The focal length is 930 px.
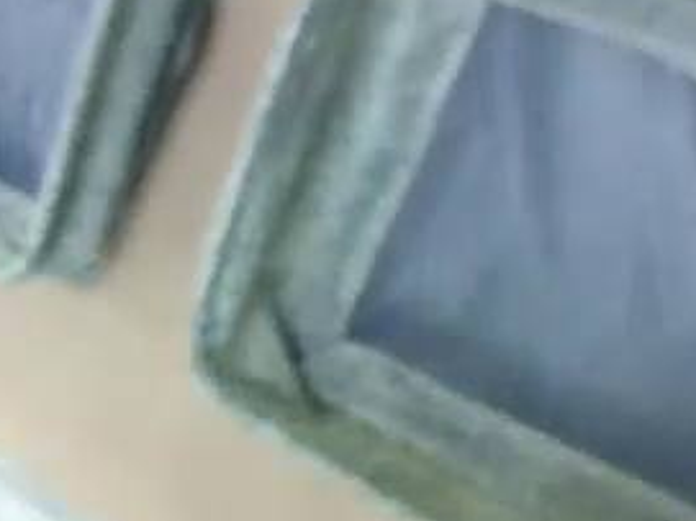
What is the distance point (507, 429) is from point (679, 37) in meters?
0.171

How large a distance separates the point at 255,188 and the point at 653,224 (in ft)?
0.503

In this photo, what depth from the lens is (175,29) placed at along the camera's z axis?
415 mm

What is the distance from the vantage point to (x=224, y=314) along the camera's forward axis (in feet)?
1.177

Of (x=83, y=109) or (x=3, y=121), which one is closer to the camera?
(x=83, y=109)

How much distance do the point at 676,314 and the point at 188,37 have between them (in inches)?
9.65

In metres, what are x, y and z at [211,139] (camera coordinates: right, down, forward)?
(-0.062, -0.056, 0.431)

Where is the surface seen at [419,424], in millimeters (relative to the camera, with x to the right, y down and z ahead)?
(30, 68, 390)

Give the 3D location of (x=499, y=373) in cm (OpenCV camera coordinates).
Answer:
(6.2, 4.5, 38.0)

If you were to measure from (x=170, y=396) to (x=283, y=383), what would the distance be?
0.271 feet

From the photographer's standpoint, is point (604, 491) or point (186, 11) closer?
point (604, 491)

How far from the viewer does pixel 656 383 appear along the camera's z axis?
0.357 metres

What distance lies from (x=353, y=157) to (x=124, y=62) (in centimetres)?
10.7

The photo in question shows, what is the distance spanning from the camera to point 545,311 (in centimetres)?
37.3

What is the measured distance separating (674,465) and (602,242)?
93mm

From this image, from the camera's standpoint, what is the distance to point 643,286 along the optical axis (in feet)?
1.173

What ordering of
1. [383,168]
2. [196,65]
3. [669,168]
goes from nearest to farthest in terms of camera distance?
[669,168] → [383,168] → [196,65]

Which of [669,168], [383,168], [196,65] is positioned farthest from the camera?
[196,65]

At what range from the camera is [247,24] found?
423mm

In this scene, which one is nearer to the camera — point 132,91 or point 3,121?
point 132,91

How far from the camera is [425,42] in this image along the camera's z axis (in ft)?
1.246

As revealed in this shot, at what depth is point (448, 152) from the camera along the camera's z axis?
384 mm

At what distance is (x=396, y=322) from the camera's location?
1.292ft
